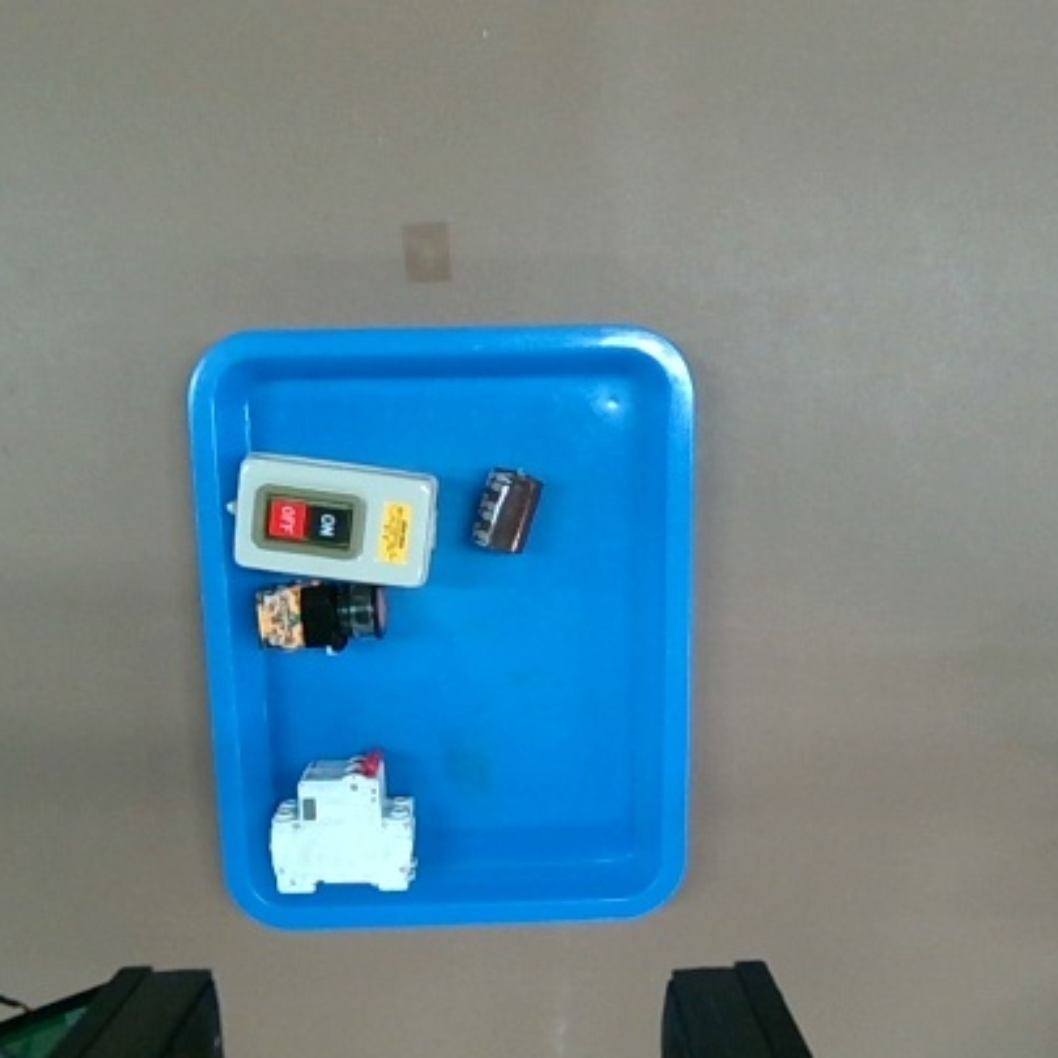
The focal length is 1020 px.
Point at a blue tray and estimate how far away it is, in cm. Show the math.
Location: (526, 690)
Edges: (440, 331), (453, 924)
Size in pixels = √((453 - 440)² + (924 - 331)²) = 593 px
Physical size ≈ 32.8 cm
Distance from the camera = focal length × physical size / size in pixels = 1020 × 32.8 / 593 = 56.4 cm
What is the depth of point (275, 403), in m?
0.55
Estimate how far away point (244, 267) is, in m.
0.54
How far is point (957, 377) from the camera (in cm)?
56.0
